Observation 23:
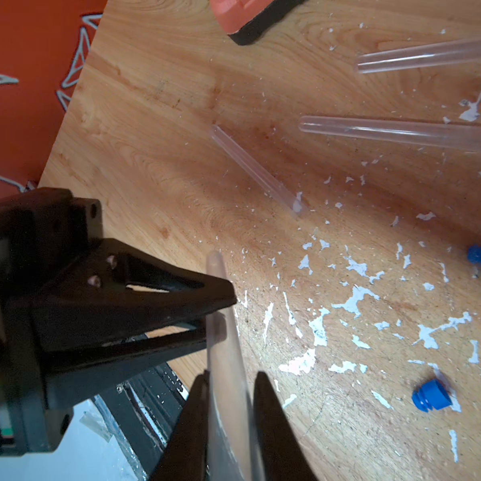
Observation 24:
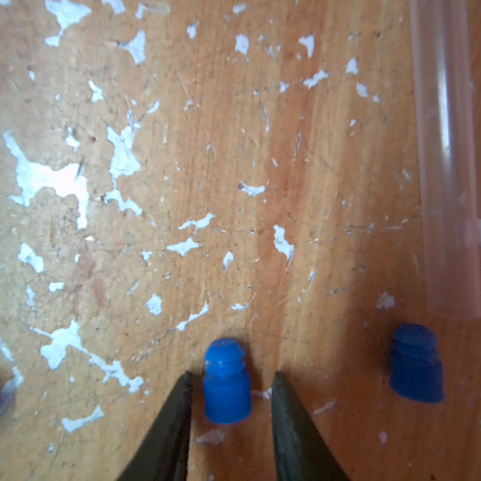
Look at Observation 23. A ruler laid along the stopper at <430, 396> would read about 2.3 cm.
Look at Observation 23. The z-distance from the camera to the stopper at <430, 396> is 18.8 cm.
